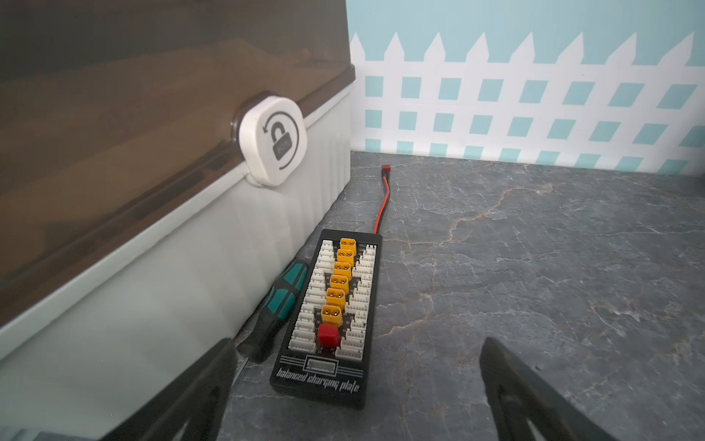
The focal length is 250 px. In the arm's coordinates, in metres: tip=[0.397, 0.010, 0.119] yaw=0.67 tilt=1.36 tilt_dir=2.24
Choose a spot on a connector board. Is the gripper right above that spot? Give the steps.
Connector board: at (321, 366)
Where the gripper would land: (358, 429)
Offset right in the picture ≈ -0.025 m
Offset up in the picture ≈ 0.029 m
Picture right, in the arm's axes = (cos(yaw), sin(yaw)) = (cos(0.67), sin(0.67)) = (0.784, 0.621)
Picture up, in the arm's axes = (-sin(yaw), cos(yaw)) = (-0.621, 0.784)
Move = offset right × picture right + offset up × picture up = -0.025 × (0.784, 0.621) + 0.029 × (-0.621, 0.784) = (-0.038, 0.007) m
Goal = tip + move = (0.397, 0.010) + (-0.038, 0.007) = (0.359, 0.017) m
Distance to move = √((-0.038)² + 0.007²) = 0.039 m
Lined up (within 0.02 m)? 0.039 ≥ 0.02, so no
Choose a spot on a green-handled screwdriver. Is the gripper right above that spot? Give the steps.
Green-handled screwdriver: at (287, 285)
Where the gripper would land: (358, 429)
Offset right in the picture ≈ -0.060 m
Offset up in the picture ≈ 0.087 m
Picture right, in the arm's axes = (cos(yaw), sin(yaw)) = (cos(0.67), sin(0.67)) = (0.784, 0.621)
Picture up, in the arm's axes = (-sin(yaw), cos(yaw)) = (-0.621, 0.784)
Move = offset right × picture right + offset up × picture up = -0.060 × (0.784, 0.621) + 0.087 × (-0.621, 0.784) = (-0.101, 0.031) m
Goal = tip + move = (0.397, 0.010) + (-0.101, 0.031) = (0.296, 0.041) m
Distance to move = √((-0.101)² + 0.031²) = 0.106 m
Lined up (within 0.02 m)? 0.106 ≥ 0.02, so no
